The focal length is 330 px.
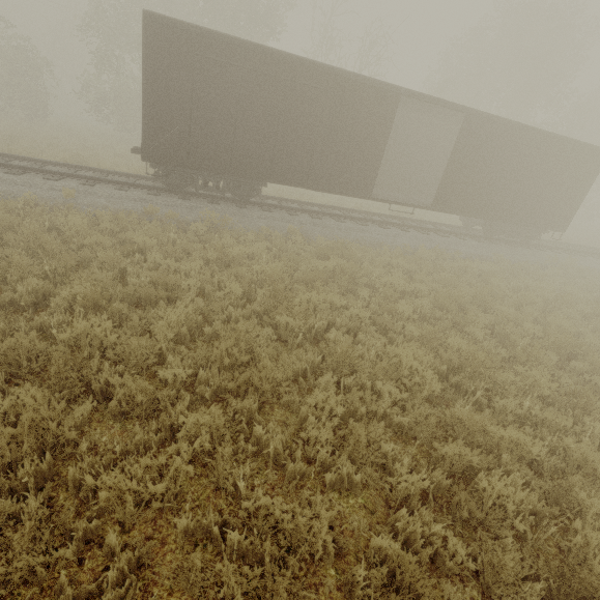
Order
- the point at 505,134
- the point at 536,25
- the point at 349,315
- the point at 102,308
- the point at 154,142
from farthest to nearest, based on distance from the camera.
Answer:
1. the point at 536,25
2. the point at 505,134
3. the point at 154,142
4. the point at 349,315
5. the point at 102,308

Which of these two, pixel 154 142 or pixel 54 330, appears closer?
pixel 54 330

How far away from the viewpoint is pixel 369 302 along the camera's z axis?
874cm

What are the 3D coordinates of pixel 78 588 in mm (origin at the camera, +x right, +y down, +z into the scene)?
(-1647, 2133, 2450)

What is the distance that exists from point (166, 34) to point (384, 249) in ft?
29.4

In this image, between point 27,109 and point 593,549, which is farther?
point 27,109

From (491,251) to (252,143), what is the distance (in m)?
11.6

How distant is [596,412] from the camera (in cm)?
567

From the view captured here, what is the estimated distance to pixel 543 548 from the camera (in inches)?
149

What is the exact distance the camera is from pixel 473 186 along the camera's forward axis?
1349cm

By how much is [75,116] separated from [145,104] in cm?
3258

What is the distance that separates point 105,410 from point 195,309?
2.45m

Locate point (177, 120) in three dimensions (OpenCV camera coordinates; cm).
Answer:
(-364, -532, 964)

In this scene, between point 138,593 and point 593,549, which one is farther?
point 593,549

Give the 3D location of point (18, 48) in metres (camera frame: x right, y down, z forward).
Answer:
(-18.43, -16.45, 20.85)

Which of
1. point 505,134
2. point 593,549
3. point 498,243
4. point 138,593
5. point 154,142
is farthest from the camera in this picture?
point 498,243

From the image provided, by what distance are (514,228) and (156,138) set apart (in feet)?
52.0

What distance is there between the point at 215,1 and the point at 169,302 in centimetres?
2401

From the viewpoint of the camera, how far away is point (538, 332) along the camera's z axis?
860 centimetres

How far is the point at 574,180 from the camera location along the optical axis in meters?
14.8

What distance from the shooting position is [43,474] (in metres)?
3.13

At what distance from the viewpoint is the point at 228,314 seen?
636 cm

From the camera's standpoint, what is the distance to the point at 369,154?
1169 centimetres
